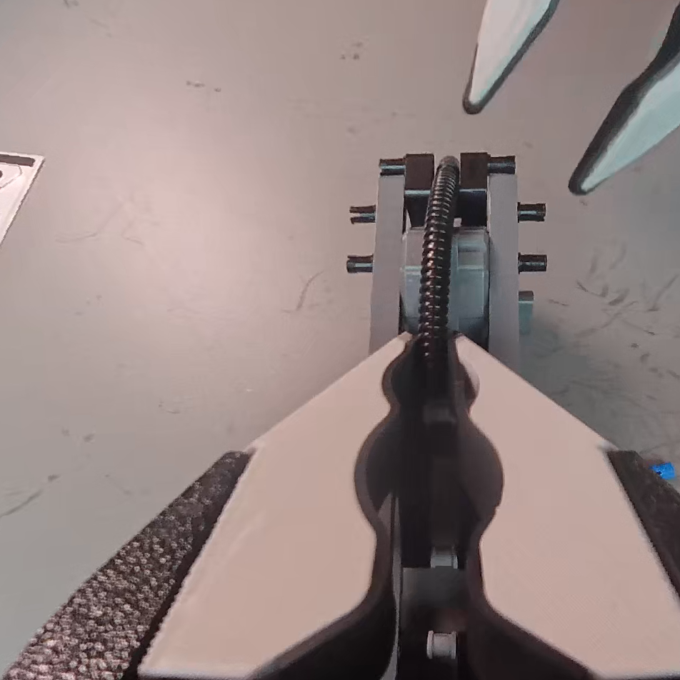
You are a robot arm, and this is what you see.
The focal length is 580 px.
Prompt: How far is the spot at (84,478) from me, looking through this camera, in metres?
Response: ~0.209 m

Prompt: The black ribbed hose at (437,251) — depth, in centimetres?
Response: ~14.1 cm

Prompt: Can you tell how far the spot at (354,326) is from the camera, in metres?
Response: ~0.213 m

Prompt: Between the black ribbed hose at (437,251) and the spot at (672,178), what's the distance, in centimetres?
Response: ~13.4 cm

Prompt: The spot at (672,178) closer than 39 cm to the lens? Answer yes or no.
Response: Yes

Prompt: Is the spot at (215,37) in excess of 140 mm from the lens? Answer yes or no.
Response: Yes

